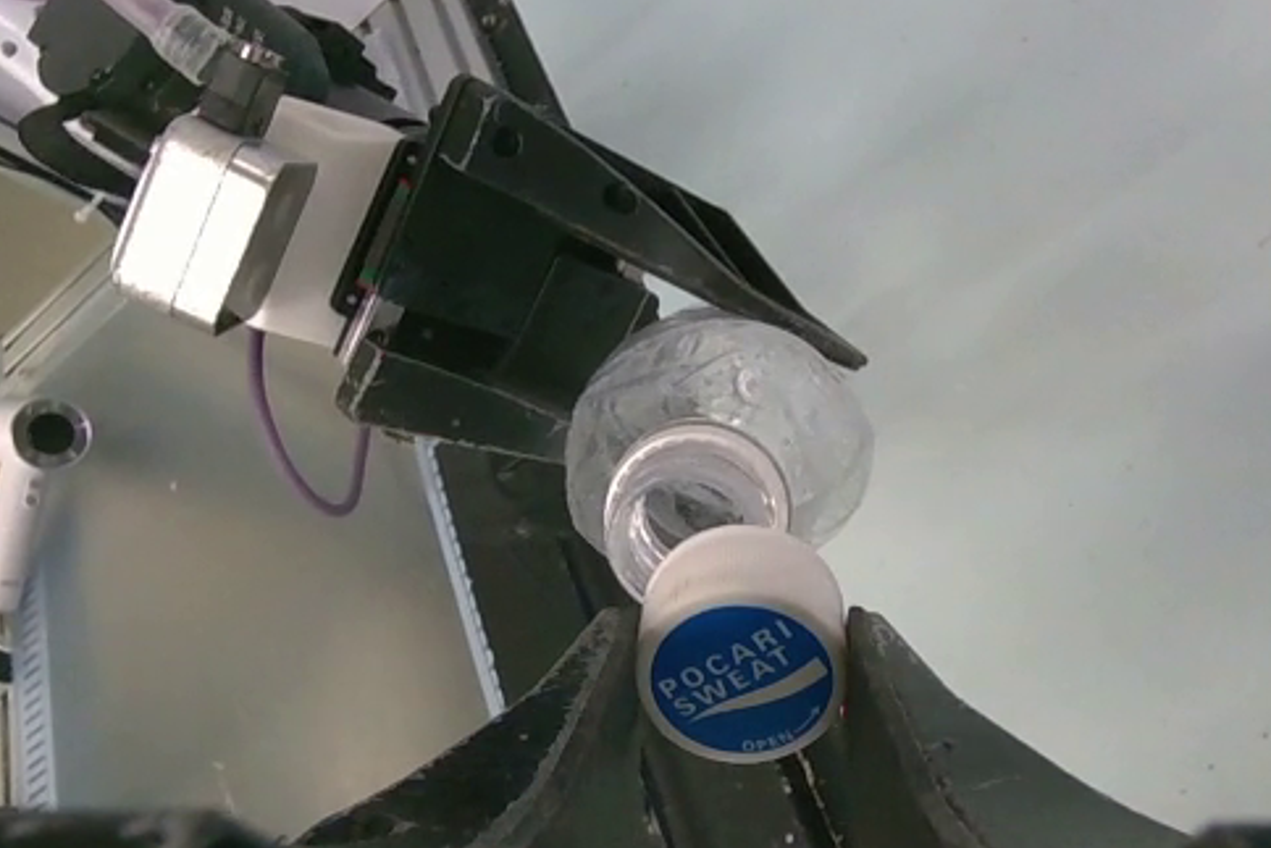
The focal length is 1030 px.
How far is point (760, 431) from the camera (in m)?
0.222
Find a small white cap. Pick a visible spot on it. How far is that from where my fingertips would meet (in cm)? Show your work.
Where the fingertips would meet: at (746, 621), depth ~ 14.9 cm
Small white cap: at (739, 636), depth ~ 13.1 cm
Ahead = object depth - fingertip depth = 13.1 - 14.9 = -1.8 cm
Right of the fingertips ~ -0.1 cm
Down from the fingertips ~ 0.0 cm
Distance = sqrt(ahead**2 + right**2 + down**2) = sqrt((-1.8)**2 + (-0.1)**2 + 0.0**2) = 1.8 cm
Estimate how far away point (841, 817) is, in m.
0.411
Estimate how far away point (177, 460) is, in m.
0.691
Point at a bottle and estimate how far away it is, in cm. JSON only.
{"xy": [718, 434], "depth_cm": 18.0}
